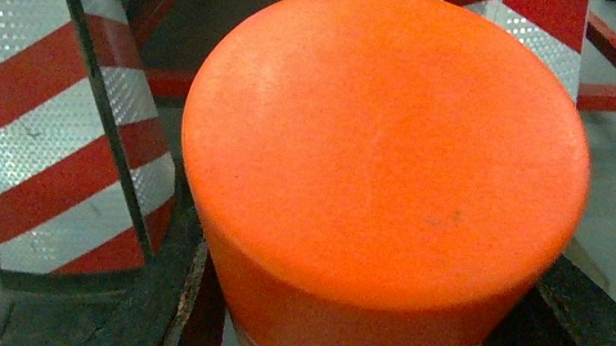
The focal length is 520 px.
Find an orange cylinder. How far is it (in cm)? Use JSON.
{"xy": [385, 187], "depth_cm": 5.9}
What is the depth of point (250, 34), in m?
0.07
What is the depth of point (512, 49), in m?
0.07
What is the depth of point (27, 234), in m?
0.63
